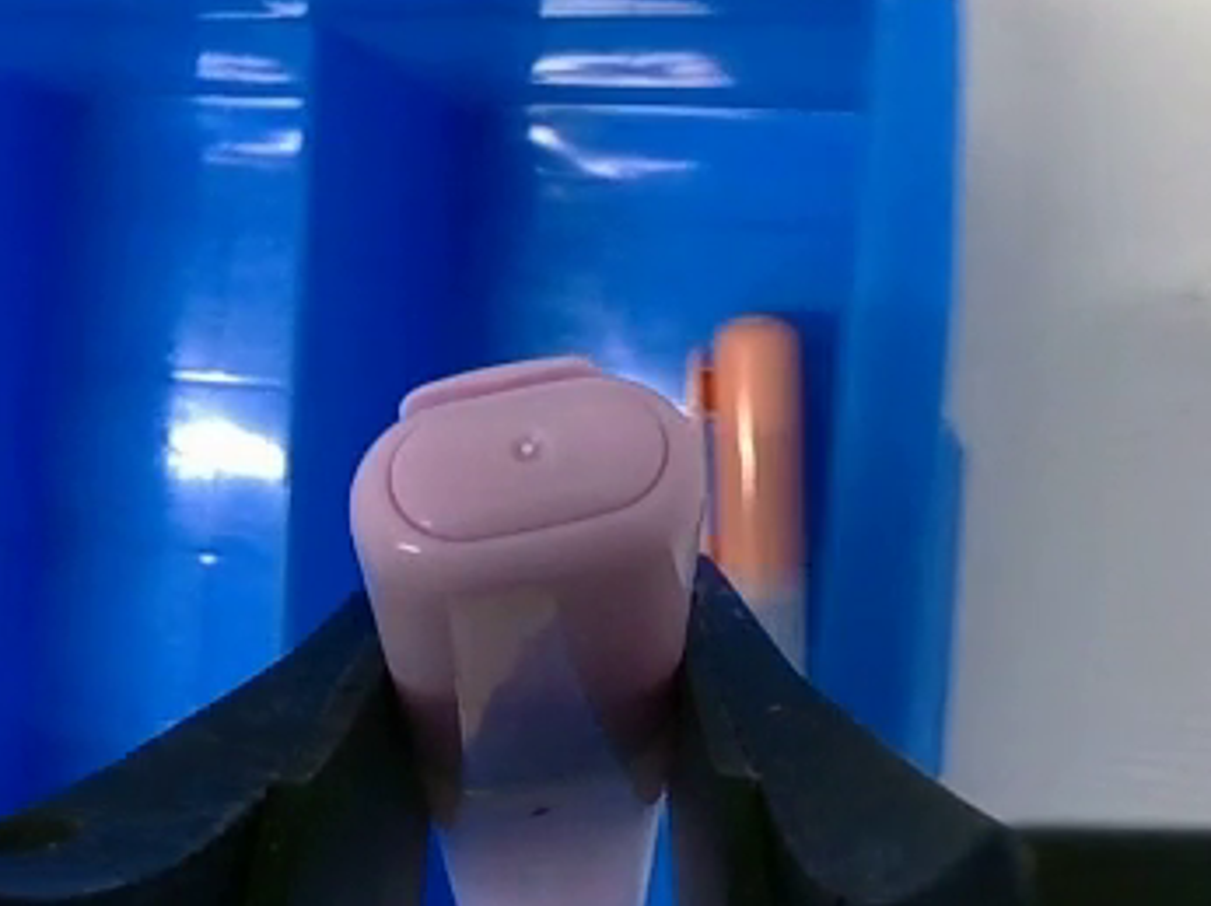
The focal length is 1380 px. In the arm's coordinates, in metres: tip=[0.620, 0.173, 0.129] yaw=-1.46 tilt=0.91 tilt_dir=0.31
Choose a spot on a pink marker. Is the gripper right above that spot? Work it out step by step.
Pink marker: at (537, 585)
Where the gripper would land: (710, 530)
Offset right in the picture ≈ 0.013 m, ignoring height (the point only appears left of the landing spot because of the viewpoint)
Offset up in the picture ≈ 0.006 m, ignoring height (the point only appears below the landing spot because of the viewpoint)
Picture right, in the arm's axes = (cos(yaw), sin(yaw)) = (cos(-1.46), sin(-1.46)) = (0.111, -0.994)
Picture up, in the arm's axes = (-sin(yaw), cos(yaw)) = (0.994, 0.111)
Move = offset right * picture right + offset up * picture up = 0.013 * (0.111, -0.994) + 0.006 * (0.994, 0.111) = (0.007, -0.012) m
Goal = tip + move = (0.620, 0.173) + (0.007, -0.012) = (0.627, 0.161) m
Distance to move = sqrt(0.007^2 + (-0.012)^2) = 0.014 m
Lined up (within 0.02 m)? 0.014 < 0.02, so yes
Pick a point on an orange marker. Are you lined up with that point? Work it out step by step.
Orange marker: at (754, 459)
Where the gripper would land: (710, 530)
Offset right in the picture ≈ 0.012 m
Offset up in the picture ≈ 0.014 m
Picture right, in the arm's axes = (cos(yaw), sin(yaw)) = (cos(-1.46), sin(-1.46)) = (0.111, -0.994)
Picture up, in the arm's axes = (-sin(yaw), cos(yaw)) = (0.994, 0.111)
Move = offset right * picture right + offset up * picture up = 0.012 * (0.111, -0.994) + 0.014 * (0.994, 0.111) = (0.015, -0.010) m
Goal = tip + move = (0.620, 0.173) + (0.015, -0.010) = (0.635, 0.163) m
Distance to move = sqrt(0.015^2 + (-0.010)^2) = 0.018 m
Lined up (within 0.02 m)? 0.018 < 0.02, so yes
